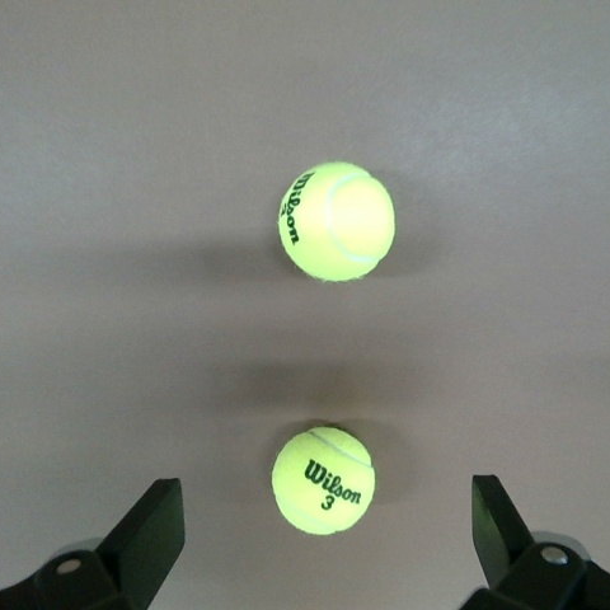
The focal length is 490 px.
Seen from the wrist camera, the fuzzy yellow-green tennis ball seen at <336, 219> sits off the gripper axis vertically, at 9 centimetres up.
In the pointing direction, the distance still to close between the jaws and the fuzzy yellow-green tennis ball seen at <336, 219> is 11 centimetres.
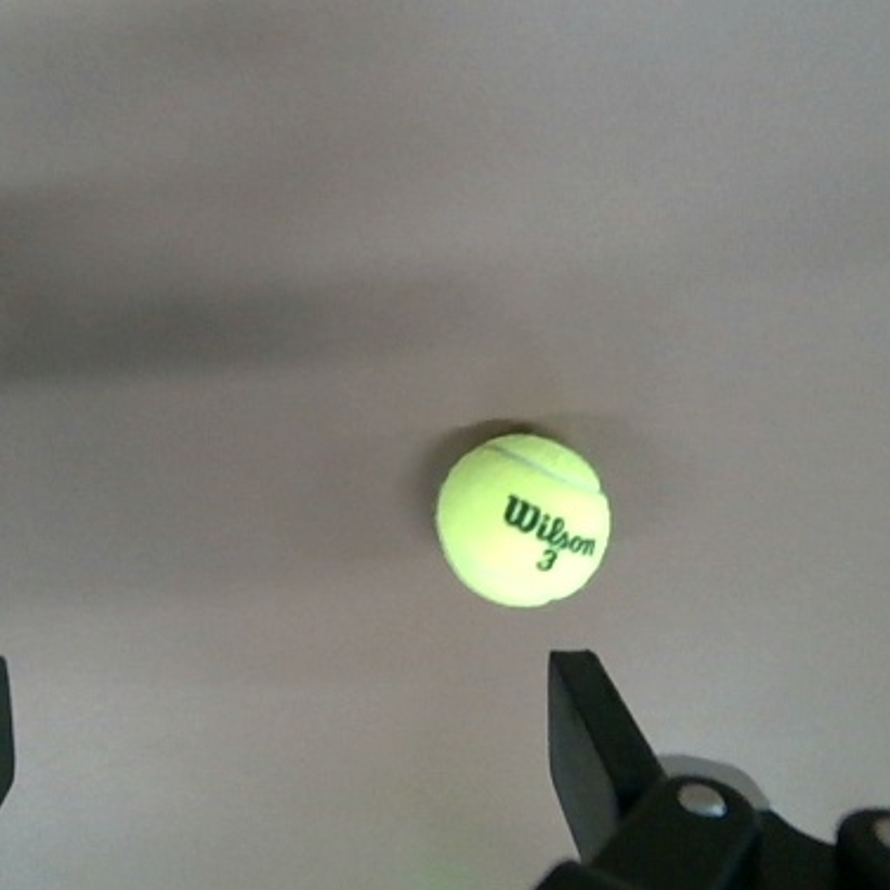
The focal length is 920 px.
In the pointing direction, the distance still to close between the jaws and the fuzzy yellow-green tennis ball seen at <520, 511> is 19 centimetres.
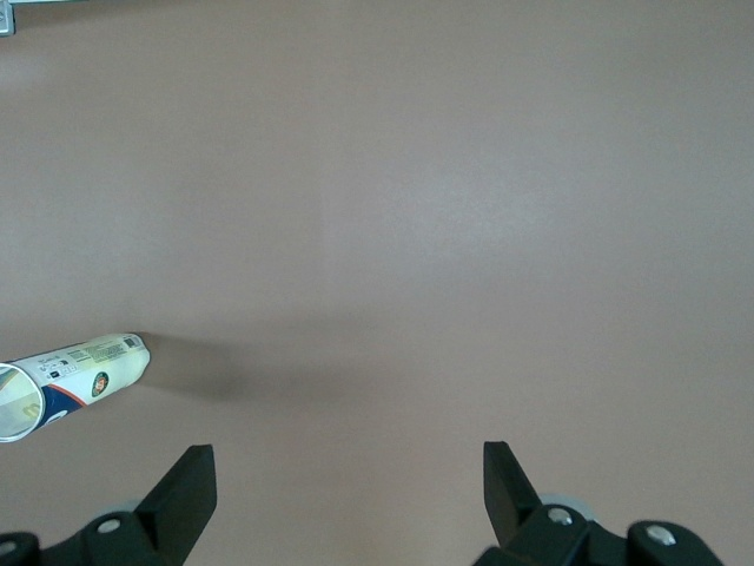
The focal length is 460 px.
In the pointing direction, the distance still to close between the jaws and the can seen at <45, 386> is 26 centimetres.
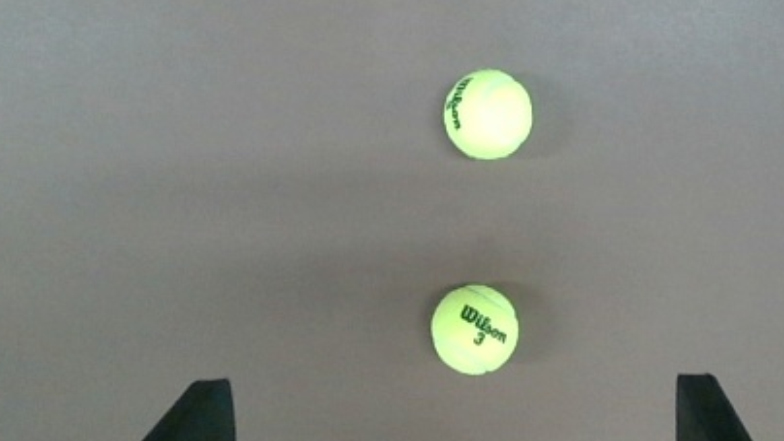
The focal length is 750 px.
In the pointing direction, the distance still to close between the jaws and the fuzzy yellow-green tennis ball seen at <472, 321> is 40 centimetres.
